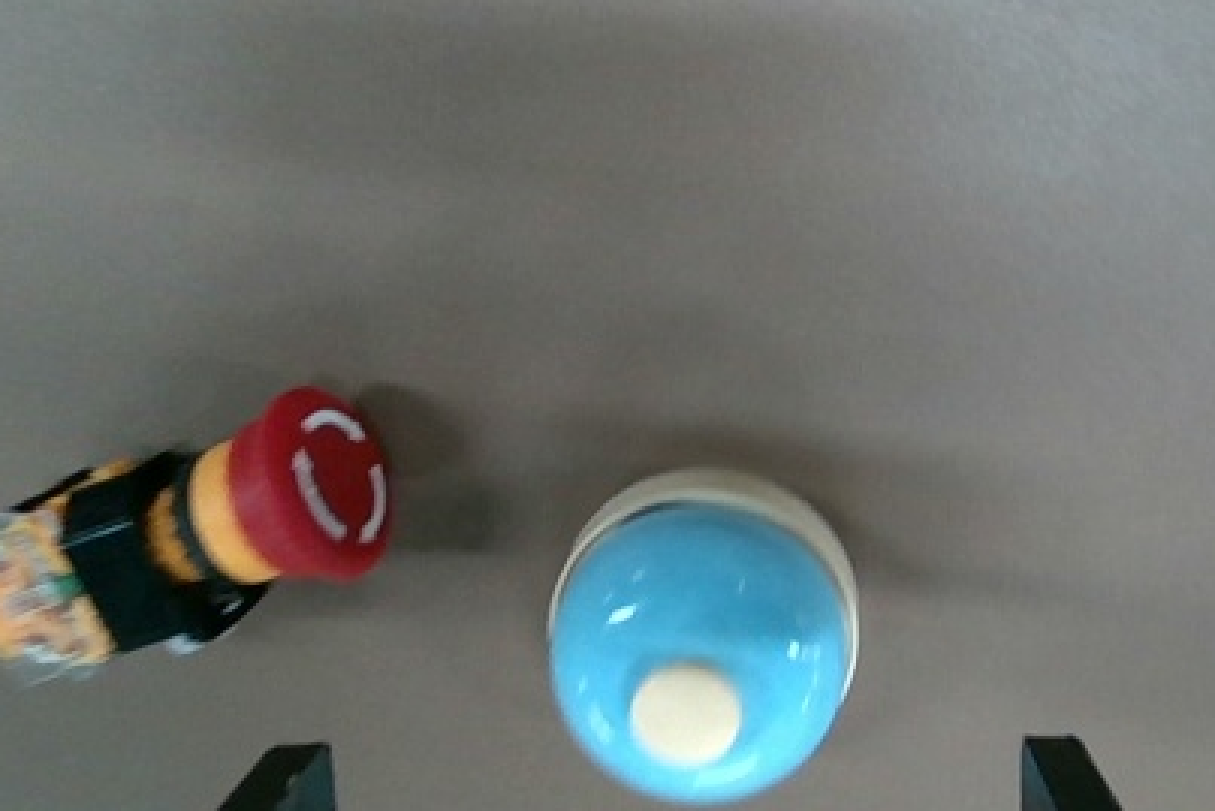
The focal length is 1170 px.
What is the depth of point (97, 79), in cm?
23.2
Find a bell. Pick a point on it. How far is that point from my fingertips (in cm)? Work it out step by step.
Where the fingertips would meet: pixel (677, 761), depth: about 16.4 cm
Bell: pixel (703, 637), depth: about 21.3 cm
Ahead = object depth - fingertip depth = 21.3 - 16.4 = 4.9 cm
Right of the fingertips: about 0.2 cm
Down from the fingertips: about -0.5 cm
Distance = sqrt(ahead^2 + right^2 + down^2) = sqrt(4.9^2 + 0.2^2 + (-0.5)^2) = 4.9 cm
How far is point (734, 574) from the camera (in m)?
0.217
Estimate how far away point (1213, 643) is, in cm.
24.5
